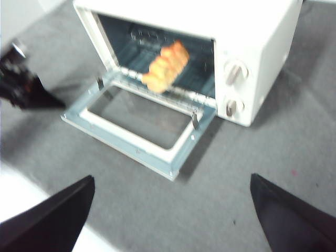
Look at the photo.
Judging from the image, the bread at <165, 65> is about 107 millimetres long.
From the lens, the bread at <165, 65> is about 426 millimetres away.
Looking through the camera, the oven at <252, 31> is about 315 millimetres away.
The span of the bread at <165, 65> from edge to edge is 51 millimetres.
